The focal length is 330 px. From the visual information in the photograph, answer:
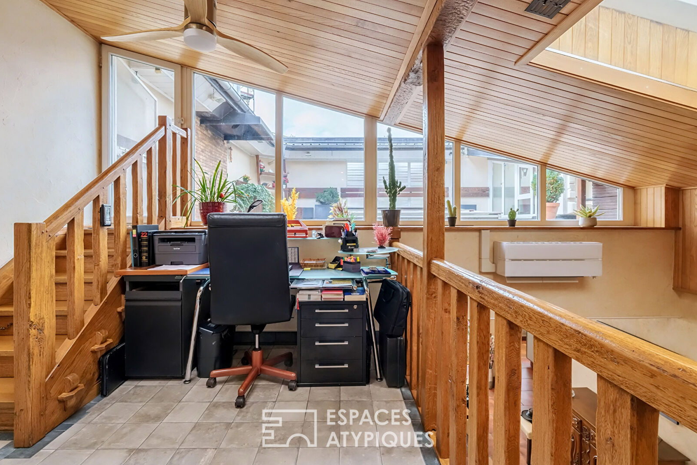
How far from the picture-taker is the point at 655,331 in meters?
3.79

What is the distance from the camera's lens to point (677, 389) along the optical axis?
0.48 m

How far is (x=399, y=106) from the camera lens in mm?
2890

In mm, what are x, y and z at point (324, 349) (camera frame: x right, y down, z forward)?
(-173, 835, 2318)

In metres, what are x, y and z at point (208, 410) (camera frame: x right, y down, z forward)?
(-0.88, 1.11, 2.04)

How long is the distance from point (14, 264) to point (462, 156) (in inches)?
154

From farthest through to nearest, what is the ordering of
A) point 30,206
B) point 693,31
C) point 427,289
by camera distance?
point 30,206, point 693,31, point 427,289

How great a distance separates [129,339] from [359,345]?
65.9 inches

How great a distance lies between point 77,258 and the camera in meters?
2.08

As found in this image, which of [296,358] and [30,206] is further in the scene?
[30,206]

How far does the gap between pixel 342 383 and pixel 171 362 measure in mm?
1267

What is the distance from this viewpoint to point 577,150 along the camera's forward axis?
10.8ft

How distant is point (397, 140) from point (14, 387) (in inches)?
144

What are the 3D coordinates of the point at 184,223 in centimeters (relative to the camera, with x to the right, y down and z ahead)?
(-177, -10, 351)

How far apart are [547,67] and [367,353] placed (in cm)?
239

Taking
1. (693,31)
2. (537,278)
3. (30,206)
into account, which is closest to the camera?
(693,31)

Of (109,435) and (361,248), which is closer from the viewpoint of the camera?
(109,435)

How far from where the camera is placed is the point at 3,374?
2030 mm

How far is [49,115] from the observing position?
121 inches

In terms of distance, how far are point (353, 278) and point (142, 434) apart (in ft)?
5.15

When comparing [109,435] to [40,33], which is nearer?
[109,435]

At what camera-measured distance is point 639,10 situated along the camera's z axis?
7.43 feet

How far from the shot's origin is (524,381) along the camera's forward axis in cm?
309
